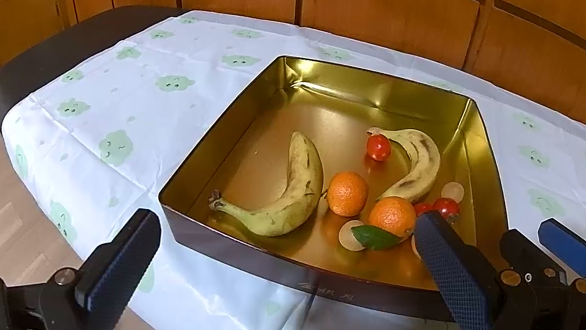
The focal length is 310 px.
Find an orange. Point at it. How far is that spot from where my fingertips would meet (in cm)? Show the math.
Where the fingertips would meet: pixel (286, 200), depth ~ 13.1 cm
Orange: pixel (348, 190), depth ~ 25.0 cm
Ahead = object depth - fingertip depth = 25.0 - 13.1 = 11.9 cm
Right of the fingertips ~ 5.3 cm
Down from the fingertips ~ 2.4 cm
Straight-line distance = sqrt(ahead**2 + right**2 + down**2) = sqrt(11.9**2 + 5.3**2 + 2.4**2) = 13.2 cm
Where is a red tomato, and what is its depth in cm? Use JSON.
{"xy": [378, 147], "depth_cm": 30.9}
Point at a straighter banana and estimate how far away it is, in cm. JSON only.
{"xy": [288, 212], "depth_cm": 23.6}
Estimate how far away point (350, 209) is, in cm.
24.9
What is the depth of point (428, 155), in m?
0.292
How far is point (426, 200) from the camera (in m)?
0.282
